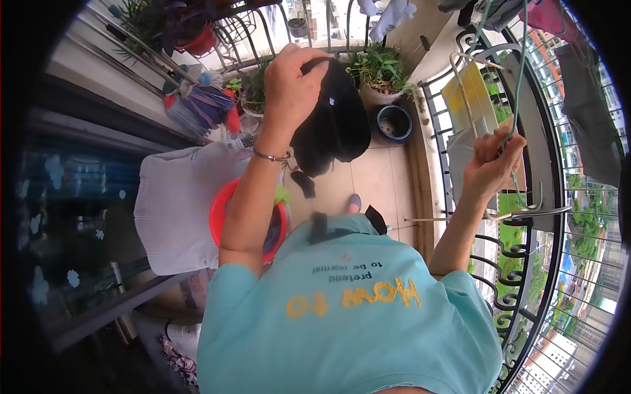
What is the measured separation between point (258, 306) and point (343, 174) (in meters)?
1.316

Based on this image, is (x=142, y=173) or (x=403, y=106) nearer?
(x=142, y=173)

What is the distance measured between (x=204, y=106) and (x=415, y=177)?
4.589 feet

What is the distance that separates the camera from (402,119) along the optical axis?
1298 mm

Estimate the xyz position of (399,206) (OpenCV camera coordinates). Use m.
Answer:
(0.548, 0.032, 1.429)

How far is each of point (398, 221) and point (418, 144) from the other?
588 mm

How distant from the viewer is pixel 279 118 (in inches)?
8.01

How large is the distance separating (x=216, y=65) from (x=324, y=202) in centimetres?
149.1

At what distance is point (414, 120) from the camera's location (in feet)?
4.054

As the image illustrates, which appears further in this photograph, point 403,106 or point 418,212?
point 418,212

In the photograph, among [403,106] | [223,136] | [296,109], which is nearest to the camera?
[296,109]

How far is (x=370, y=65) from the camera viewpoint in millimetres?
1024

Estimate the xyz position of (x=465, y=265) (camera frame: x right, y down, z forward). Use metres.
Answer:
(0.274, 0.124, 0.315)

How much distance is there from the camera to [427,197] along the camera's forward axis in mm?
1268

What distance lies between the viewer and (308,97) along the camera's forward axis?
0.198 meters

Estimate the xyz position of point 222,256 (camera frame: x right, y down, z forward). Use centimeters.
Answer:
(-16.2, 8.4, 28.0)

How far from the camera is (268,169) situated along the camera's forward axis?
0.240 meters

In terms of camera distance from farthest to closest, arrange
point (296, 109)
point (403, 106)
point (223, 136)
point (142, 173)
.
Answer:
point (223, 136), point (403, 106), point (142, 173), point (296, 109)

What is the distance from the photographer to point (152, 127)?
750mm

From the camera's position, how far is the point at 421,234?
1342mm

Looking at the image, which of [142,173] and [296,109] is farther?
[142,173]

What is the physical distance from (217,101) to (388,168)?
1.210 m

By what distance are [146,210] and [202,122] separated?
55.3 cm
